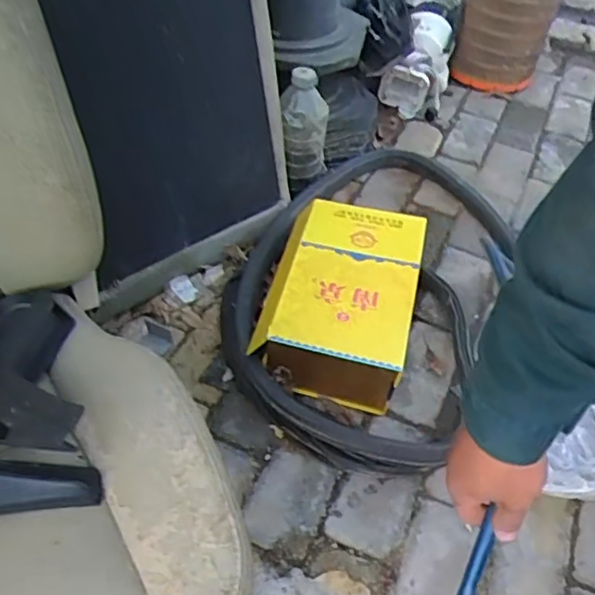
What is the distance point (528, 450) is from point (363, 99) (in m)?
0.945

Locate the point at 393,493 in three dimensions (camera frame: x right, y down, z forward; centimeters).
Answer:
(12.6, 25.9, 82.4)

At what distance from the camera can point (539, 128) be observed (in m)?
1.444

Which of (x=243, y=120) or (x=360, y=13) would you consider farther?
(x=360, y=13)

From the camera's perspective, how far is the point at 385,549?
77.3 centimetres

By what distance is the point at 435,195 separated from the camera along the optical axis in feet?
4.093

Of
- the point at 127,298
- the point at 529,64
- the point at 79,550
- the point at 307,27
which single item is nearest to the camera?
the point at 79,550

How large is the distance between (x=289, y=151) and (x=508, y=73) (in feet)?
2.308

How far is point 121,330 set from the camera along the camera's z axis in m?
0.977

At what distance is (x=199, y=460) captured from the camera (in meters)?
0.536

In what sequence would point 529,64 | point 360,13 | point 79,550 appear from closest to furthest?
1. point 79,550
2. point 360,13
3. point 529,64

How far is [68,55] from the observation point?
838 mm

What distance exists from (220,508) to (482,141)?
1.116 metres

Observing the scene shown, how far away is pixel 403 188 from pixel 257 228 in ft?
1.200

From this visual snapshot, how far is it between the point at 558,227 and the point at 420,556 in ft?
1.707

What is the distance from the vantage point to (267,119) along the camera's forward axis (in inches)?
39.54

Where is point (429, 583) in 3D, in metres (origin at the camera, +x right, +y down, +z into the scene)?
(0.159, 0.344, 0.750)

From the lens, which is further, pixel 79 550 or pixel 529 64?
pixel 529 64

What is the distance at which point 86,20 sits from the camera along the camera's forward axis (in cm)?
82.2

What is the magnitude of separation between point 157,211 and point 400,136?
0.629m

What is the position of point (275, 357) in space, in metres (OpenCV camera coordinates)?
(-0.031, 0.085, 0.884)

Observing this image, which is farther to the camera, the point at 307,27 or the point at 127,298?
the point at 307,27

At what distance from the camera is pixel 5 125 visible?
525mm
